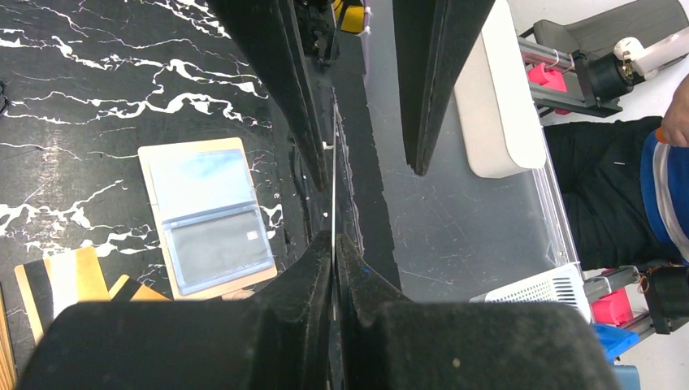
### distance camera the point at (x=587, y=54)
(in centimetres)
85.7 cm.

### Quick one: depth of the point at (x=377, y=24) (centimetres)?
56.1 cm.

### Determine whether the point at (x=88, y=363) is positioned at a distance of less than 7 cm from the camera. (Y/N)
Y.

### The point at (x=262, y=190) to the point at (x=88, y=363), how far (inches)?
14.8 in.

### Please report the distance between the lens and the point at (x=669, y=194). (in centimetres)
77.7 cm.

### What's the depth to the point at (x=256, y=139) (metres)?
0.409 m.

